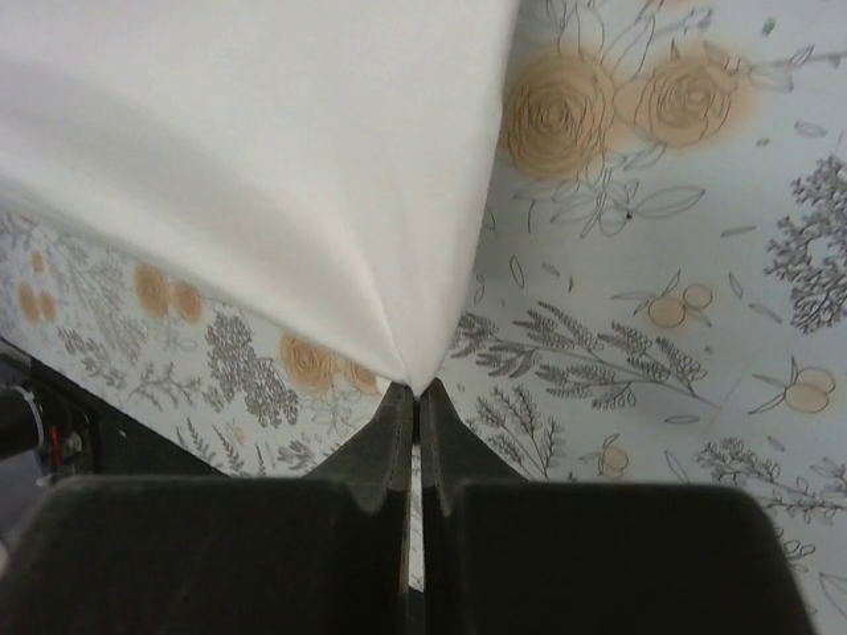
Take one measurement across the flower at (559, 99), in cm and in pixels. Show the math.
True size ≈ 4.1 cm
Edges: (552, 177), (564, 54)
Size in the image = sqrt((564 - 552)^2 + (177 - 54)^2) = 124 px
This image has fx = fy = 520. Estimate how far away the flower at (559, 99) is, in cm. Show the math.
Depth = focal length * true size / size in the image = 520 * 4.1 / 124 = 17.2 cm
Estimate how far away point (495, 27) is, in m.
0.17
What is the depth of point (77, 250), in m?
0.39
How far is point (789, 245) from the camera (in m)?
0.15
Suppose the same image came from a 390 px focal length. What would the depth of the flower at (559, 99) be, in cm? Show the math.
Depth = focal length * true size / size in the image = 390 * 4.1 / 124 = 12.9 cm
